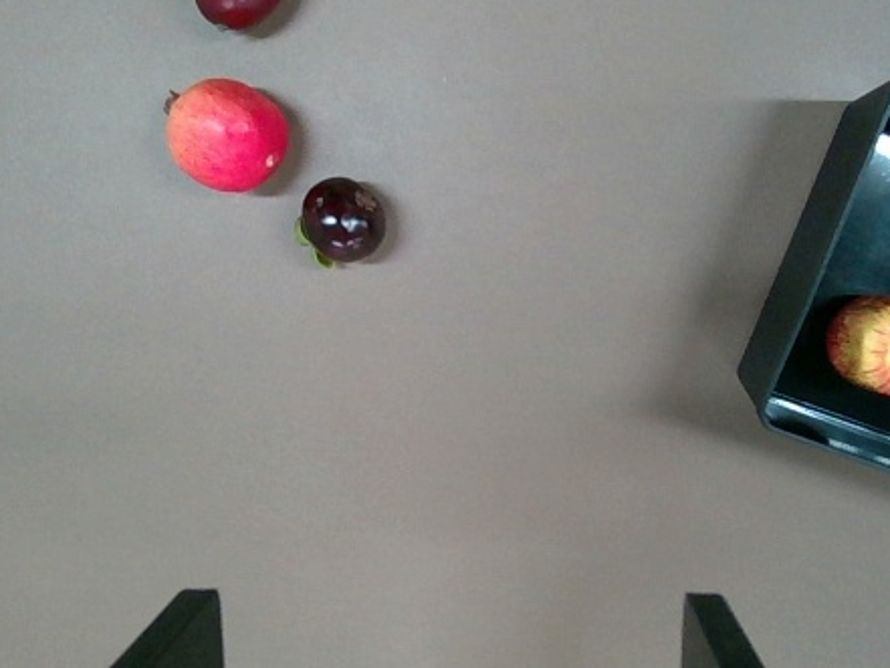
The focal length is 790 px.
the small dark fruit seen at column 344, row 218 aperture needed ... 6.1 cm
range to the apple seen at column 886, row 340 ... 52.6 cm
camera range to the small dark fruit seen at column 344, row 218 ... 54.4 cm
